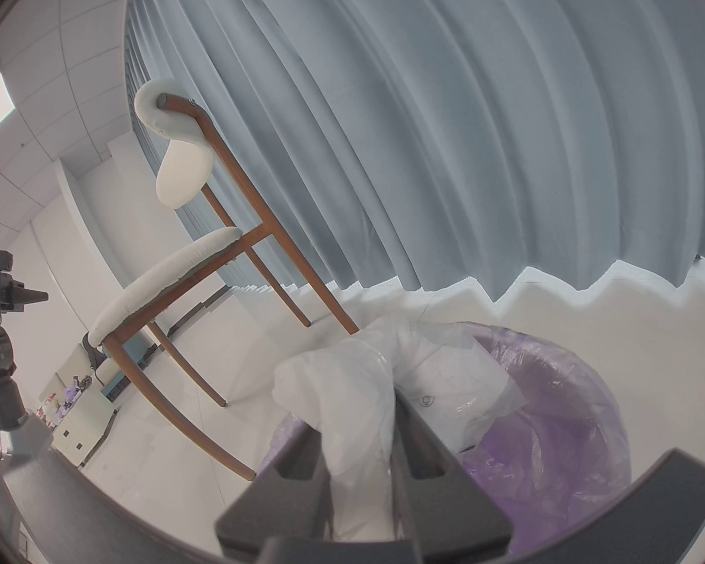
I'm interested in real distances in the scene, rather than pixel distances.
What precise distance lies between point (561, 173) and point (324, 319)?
78.6 cm

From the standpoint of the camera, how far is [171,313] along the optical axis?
2505mm

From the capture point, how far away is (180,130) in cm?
29.3

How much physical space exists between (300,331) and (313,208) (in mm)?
457

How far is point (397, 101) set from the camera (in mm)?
370

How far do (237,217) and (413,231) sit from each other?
0.952 metres

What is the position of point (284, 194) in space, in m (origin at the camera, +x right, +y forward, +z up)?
(-0.223, 0.691, 0.284)

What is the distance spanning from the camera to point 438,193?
0.454 metres

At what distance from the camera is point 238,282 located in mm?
2266

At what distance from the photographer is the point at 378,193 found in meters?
0.483

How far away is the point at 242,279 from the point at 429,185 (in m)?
2.064

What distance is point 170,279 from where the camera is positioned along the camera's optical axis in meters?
0.305

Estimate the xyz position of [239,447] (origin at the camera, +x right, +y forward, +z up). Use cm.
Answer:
(-29.8, 46.8, -42.9)

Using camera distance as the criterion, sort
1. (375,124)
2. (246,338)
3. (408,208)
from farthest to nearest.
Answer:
1. (246,338)
2. (408,208)
3. (375,124)

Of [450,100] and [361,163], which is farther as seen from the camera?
[361,163]

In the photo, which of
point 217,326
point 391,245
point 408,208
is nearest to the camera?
point 408,208

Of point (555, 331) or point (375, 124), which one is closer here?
point (555, 331)

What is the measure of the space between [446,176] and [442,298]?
0.301 meters

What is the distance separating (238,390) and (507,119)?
1039 mm

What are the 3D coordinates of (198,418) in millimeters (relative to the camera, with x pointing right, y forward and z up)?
(-584, 668, -510)

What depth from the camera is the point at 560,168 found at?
0.792ft

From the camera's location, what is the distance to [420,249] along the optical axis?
0.534 m

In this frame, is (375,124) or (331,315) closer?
(375,124)
